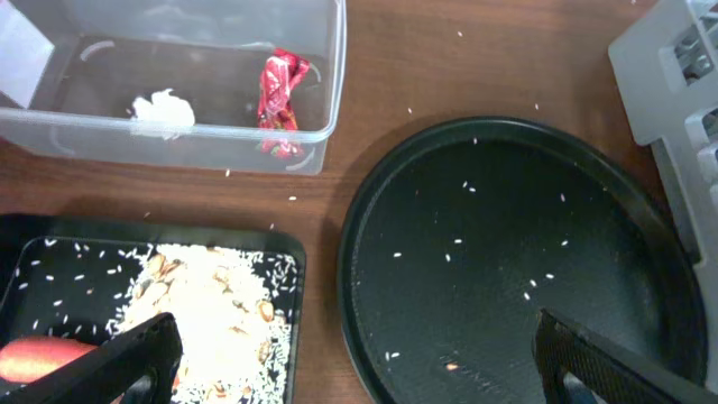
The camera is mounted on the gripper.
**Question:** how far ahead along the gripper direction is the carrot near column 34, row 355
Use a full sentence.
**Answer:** Along where the gripper points, the separation between its tips and the carrot near column 34, row 355 is 12.2 cm.

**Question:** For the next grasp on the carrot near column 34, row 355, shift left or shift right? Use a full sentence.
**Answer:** Aligning the TCP with the carrot near column 34, row 355 requires a shift to the left.

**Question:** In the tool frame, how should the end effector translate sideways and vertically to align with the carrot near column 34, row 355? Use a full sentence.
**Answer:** The in-plane displacement from the gripper axis to the carrot near column 34, row 355 amounts to 24.5 cm left and 15.1 cm down.

